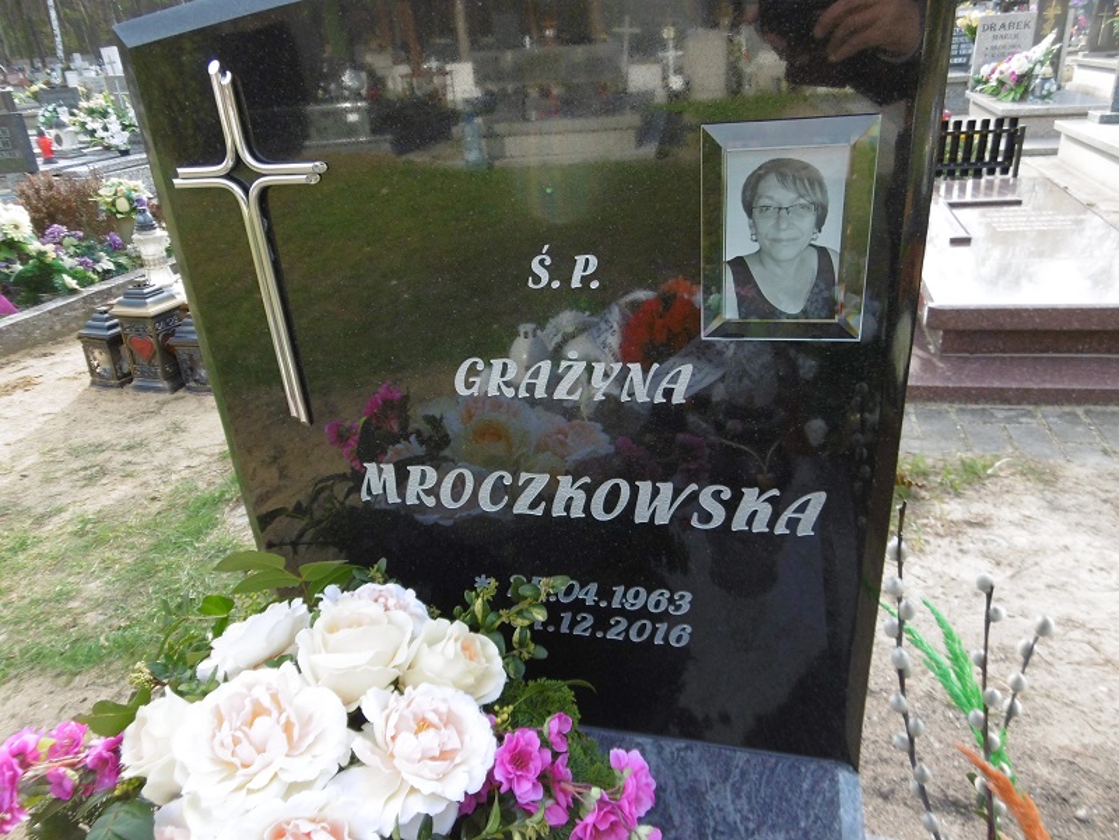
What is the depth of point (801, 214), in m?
0.516
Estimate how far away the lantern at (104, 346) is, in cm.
275.5
